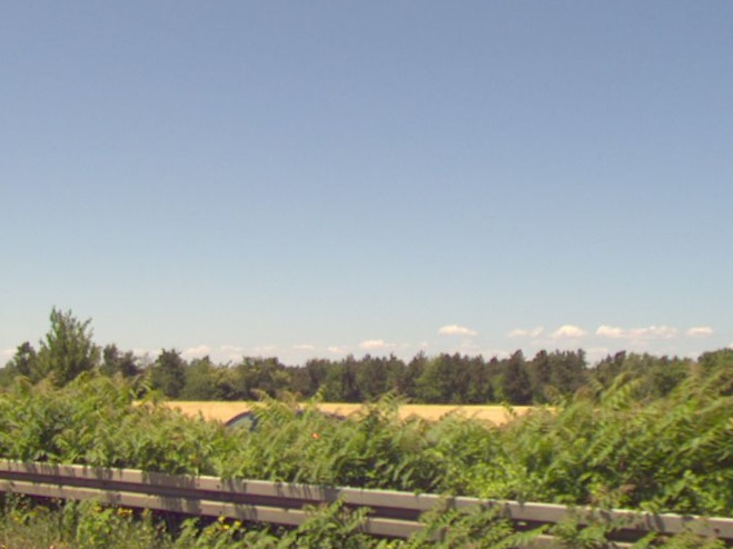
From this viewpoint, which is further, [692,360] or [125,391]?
[125,391]

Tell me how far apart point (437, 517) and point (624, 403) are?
145cm

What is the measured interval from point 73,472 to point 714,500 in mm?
5429

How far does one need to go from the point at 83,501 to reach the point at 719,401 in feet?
16.9

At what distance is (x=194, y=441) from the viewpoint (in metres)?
8.98

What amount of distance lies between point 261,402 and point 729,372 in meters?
4.83

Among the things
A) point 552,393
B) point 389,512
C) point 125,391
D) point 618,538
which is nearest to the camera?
point 618,538

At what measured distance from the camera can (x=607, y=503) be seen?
21.6 ft

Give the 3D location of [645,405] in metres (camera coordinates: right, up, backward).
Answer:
(1.71, -0.79, -6.98)

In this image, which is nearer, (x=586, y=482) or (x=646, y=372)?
(x=586, y=482)

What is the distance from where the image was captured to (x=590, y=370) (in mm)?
8109

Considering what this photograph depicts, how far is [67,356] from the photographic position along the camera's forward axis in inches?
1823

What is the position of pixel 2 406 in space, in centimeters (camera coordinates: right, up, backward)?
(-392, -138, -1161)

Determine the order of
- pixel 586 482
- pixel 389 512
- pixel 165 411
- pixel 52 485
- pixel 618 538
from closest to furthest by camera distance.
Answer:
1. pixel 618 538
2. pixel 586 482
3. pixel 389 512
4. pixel 52 485
5. pixel 165 411

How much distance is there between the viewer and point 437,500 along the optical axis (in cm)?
707

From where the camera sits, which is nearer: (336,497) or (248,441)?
(336,497)

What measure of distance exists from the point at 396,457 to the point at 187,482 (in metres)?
1.75

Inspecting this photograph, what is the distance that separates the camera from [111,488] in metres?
9.19

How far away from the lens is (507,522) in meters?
6.76

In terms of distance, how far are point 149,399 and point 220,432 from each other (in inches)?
110

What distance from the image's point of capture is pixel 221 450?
908 centimetres

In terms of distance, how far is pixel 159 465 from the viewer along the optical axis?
9.50 metres

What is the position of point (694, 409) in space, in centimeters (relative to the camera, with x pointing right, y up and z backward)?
(208, -84, -725)
